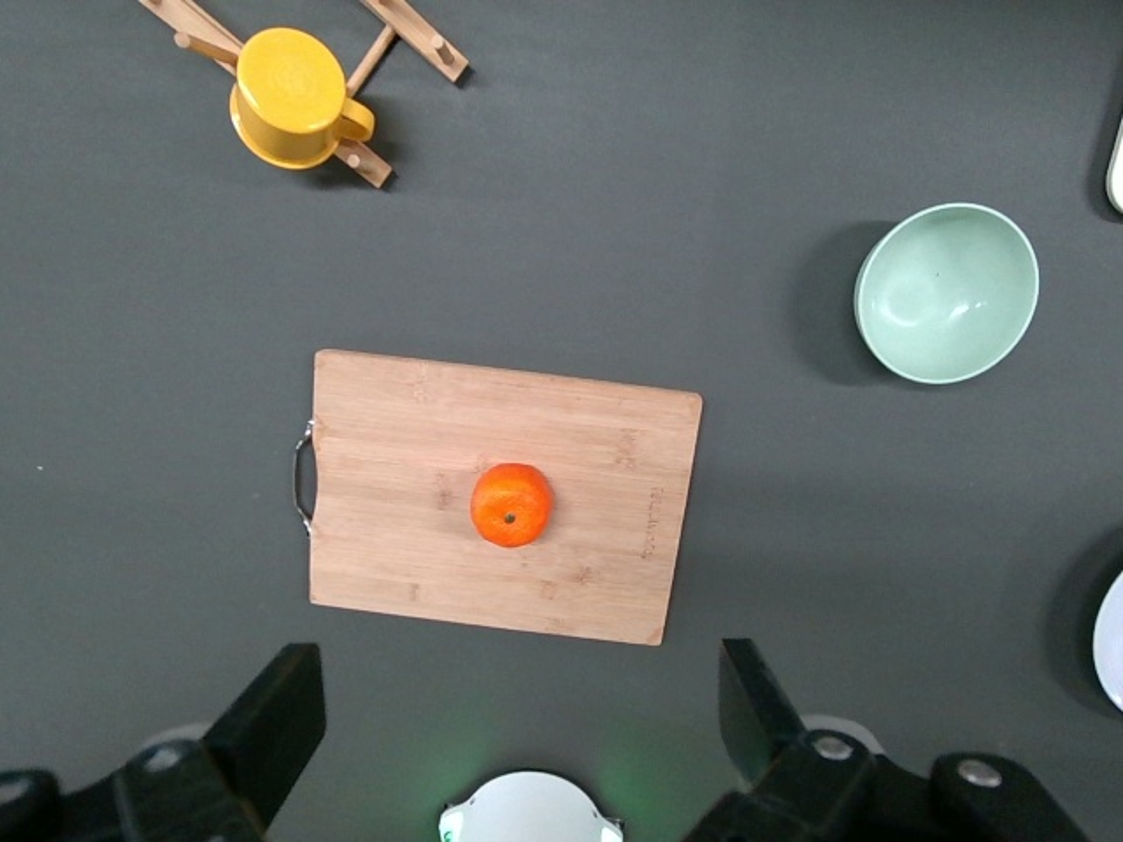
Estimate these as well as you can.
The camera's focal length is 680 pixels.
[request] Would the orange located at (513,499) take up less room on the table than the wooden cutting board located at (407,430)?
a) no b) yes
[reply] b
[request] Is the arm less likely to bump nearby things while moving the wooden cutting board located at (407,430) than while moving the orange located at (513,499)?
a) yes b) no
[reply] b
